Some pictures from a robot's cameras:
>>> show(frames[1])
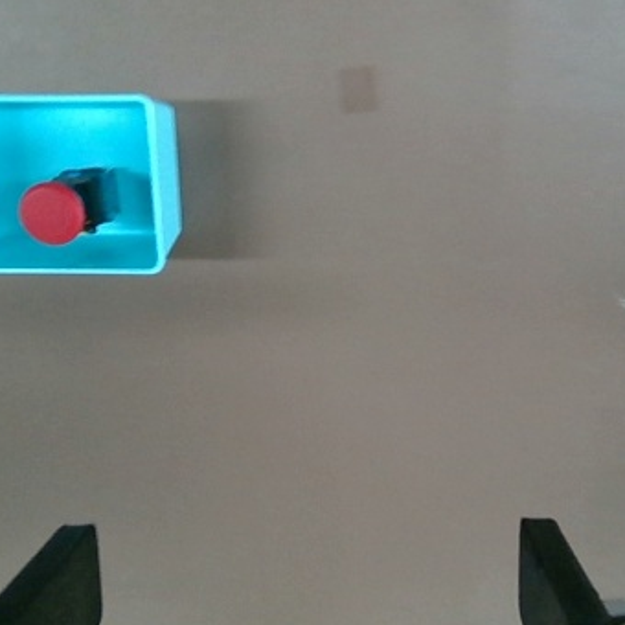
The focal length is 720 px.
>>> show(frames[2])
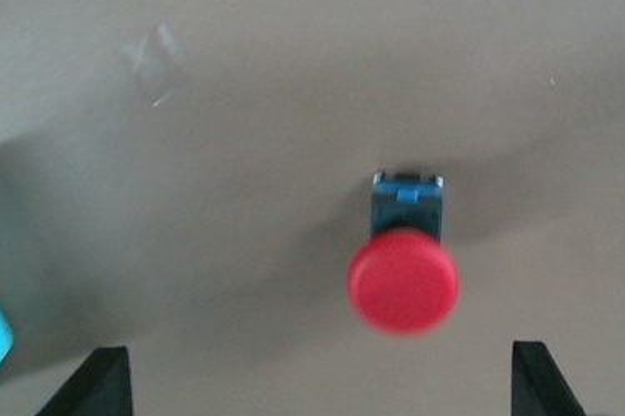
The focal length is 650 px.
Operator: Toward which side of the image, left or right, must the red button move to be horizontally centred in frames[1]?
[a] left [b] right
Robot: b
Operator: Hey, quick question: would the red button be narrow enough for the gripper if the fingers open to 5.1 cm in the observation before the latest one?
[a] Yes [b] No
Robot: a
